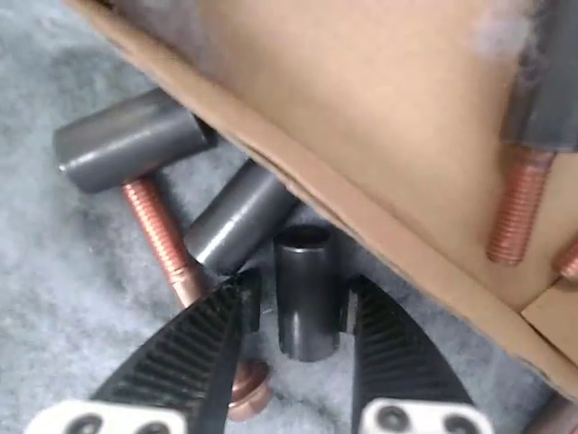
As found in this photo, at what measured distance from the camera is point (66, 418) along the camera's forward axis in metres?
0.071

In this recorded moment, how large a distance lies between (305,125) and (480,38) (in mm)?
60

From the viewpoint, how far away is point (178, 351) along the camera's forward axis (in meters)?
0.093

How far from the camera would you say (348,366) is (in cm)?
15.3

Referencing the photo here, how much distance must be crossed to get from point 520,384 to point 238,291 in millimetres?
120

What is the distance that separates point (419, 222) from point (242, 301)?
2.66 inches

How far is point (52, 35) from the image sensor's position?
12.3 cm

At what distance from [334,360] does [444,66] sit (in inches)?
4.26

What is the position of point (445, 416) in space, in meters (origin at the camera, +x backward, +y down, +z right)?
(-0.067, 0.033, 0.026)

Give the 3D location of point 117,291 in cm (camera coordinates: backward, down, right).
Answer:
(-14.3, 2.7, -5.8)

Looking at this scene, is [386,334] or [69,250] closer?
[386,334]

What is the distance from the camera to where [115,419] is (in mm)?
72

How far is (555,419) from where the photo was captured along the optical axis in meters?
0.150

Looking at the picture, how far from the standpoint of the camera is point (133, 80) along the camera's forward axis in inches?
5.00

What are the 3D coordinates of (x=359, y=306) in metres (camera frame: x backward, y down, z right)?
(-0.111, 0.025, 0.020)

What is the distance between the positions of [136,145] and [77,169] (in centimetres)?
1.9

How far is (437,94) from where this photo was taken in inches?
5.22

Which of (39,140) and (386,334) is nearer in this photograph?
(386,334)

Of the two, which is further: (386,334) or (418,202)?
(418,202)

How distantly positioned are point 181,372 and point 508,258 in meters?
0.107

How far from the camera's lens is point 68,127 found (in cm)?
12.1
